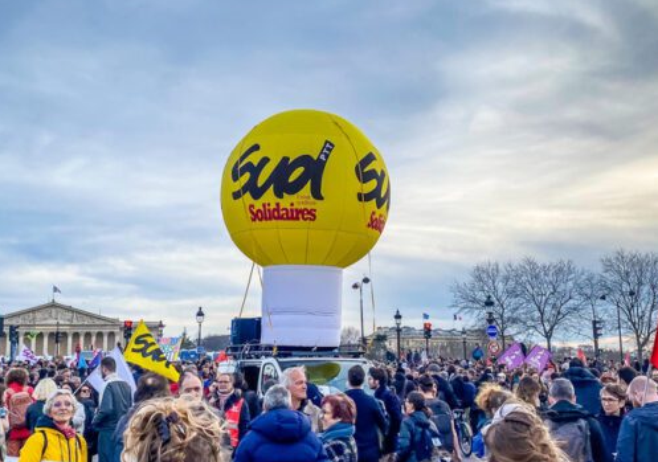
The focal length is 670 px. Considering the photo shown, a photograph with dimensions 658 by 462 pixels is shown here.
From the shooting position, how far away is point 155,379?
660 centimetres

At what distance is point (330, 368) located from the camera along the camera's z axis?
1383 centimetres

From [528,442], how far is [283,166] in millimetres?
15157

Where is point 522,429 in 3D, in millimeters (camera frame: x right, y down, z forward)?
(799, 822, 2729)

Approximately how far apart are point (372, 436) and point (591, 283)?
52.7 meters

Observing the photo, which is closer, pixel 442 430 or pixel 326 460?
pixel 326 460

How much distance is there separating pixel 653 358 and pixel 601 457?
41.8 inches

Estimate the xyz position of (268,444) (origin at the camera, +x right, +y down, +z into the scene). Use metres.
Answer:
(-0.45, 1.59, 4.88)

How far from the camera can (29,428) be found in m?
7.21

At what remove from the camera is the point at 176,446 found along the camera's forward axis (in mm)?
2242

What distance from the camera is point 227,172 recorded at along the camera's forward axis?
19266 millimetres

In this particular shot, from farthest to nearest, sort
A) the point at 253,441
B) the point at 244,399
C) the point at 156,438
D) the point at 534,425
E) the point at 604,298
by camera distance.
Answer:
the point at 604,298 → the point at 244,399 → the point at 253,441 → the point at 534,425 → the point at 156,438

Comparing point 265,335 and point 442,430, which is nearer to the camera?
point 442,430

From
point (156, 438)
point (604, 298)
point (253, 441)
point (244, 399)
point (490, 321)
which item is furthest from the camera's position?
point (604, 298)

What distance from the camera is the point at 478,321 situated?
58.0m

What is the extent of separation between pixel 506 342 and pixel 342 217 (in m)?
46.0

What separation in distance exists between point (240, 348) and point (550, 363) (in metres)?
11.3

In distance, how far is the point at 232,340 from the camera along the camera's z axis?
65.9 feet

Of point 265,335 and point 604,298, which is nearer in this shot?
point 265,335

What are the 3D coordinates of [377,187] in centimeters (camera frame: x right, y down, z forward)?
(136, -120, 1880)

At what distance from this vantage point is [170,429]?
2286 mm

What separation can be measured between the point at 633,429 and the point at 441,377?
10815mm

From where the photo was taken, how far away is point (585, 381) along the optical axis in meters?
9.69
